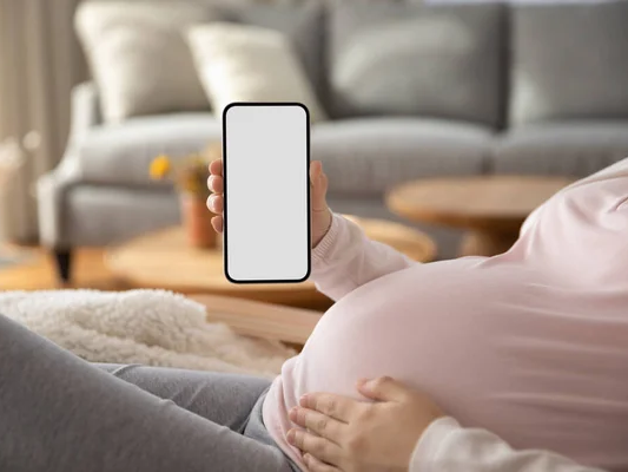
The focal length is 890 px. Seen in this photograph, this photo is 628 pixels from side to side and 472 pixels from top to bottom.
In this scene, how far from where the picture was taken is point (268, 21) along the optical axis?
3513mm

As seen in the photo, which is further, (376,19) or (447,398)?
(376,19)

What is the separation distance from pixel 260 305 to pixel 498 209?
3.87 ft

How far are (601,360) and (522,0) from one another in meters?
3.40

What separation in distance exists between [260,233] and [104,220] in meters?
2.31

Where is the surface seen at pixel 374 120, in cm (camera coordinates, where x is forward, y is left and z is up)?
(326, -22, 42)

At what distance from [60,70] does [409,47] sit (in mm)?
1475

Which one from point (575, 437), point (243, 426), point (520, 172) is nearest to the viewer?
point (575, 437)

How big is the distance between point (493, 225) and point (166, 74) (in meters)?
1.58

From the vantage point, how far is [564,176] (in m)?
2.86

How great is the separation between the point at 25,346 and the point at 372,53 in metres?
2.84

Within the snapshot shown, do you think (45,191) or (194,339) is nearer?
(194,339)

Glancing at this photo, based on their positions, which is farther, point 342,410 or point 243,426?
point 243,426

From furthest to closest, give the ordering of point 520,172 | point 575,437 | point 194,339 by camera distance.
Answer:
point 520,172, point 194,339, point 575,437

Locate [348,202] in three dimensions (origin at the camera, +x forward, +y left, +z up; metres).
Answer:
(2.98, -0.11, 0.11)

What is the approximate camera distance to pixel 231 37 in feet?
10.5

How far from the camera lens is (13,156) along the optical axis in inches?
109

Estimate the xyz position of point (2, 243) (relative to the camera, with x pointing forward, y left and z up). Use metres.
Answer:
(3.59, 1.27, -0.03)

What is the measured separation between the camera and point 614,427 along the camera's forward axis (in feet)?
2.33

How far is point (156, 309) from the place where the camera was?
1.06 m

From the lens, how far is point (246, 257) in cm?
80

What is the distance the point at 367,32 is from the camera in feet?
11.3

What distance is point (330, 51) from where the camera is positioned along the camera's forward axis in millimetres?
3515
